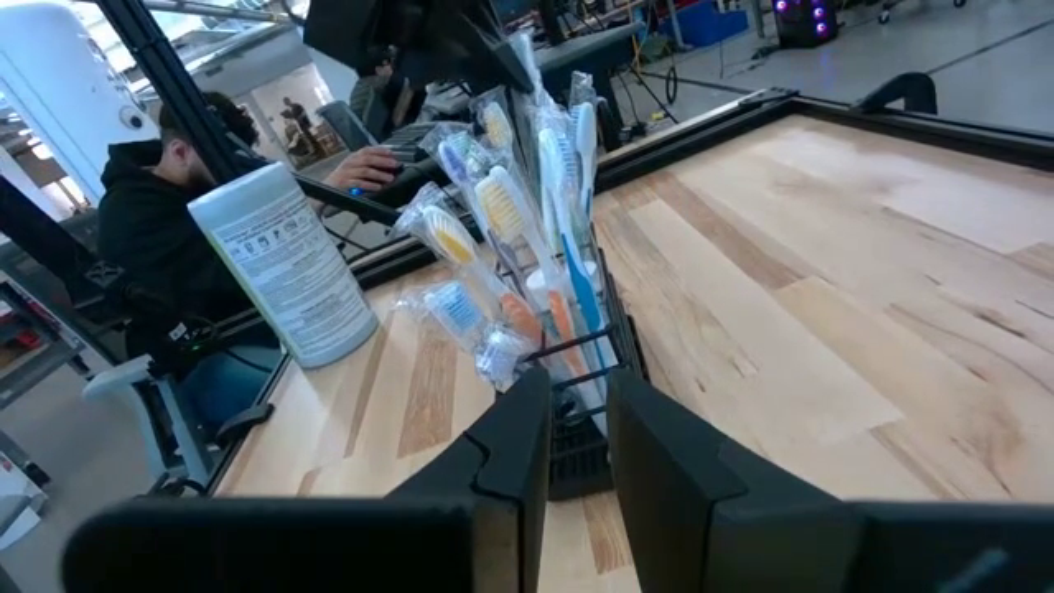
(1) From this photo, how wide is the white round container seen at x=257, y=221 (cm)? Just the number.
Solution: 10.3
